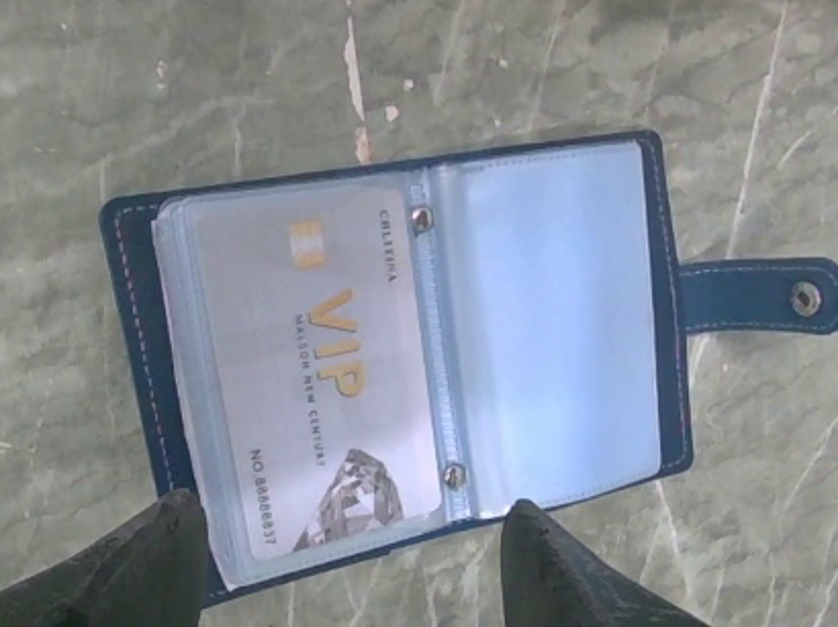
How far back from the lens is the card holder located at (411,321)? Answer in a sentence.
From the viewpoint of this photo, the card holder located at (411,321) is 22.8 cm away.
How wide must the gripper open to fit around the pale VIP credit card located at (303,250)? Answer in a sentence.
The pale VIP credit card located at (303,250) has a width of 5.2 cm.
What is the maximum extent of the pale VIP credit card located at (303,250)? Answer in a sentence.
The longest side of the pale VIP credit card located at (303,250) is approximately 8.7 cm.
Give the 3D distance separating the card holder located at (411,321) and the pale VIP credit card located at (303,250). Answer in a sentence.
The estimated distance from the pale VIP credit card located at (303,250) to the card holder located at (411,321) is 3.4 cm.
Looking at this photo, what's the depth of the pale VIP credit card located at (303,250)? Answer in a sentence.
Looking through the camera, the pale VIP credit card located at (303,250) is about 21.4 cm away.
